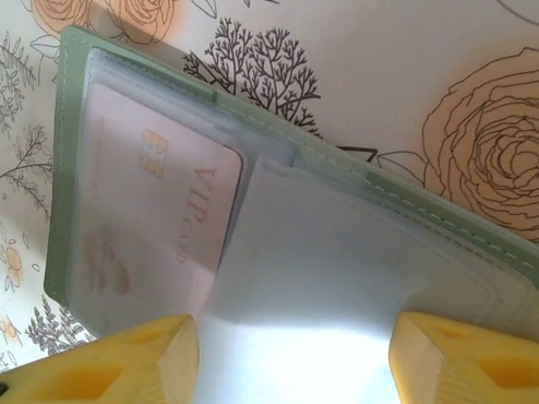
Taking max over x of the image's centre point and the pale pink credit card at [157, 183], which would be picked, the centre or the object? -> the centre
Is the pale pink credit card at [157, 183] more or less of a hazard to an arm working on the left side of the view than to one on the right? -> more
